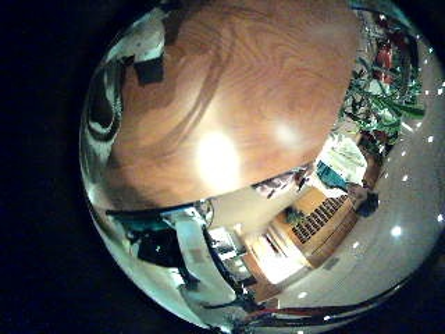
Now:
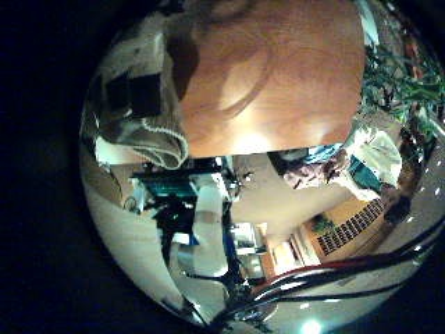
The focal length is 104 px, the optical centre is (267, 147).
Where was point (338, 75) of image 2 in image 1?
[324, 101]
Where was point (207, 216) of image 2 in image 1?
[198, 255]
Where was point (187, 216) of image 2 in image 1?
[170, 249]
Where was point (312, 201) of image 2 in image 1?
[280, 196]
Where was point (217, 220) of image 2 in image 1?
[207, 255]
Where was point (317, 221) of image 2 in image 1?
[288, 213]
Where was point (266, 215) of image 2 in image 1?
[238, 216]
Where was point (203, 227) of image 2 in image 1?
[199, 266]
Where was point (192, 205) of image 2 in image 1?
[170, 234]
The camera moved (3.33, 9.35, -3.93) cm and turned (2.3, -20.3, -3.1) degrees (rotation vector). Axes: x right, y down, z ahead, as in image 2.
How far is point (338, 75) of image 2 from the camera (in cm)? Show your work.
Same point in image 1: (324, 101)
Lens distortion: too large to triangulate
Depth ~ 20.9 cm
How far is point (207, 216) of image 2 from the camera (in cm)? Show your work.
Same point in image 1: (198, 255)
Lens distortion: too large to triangulate
Depth ~ 25.5 cm
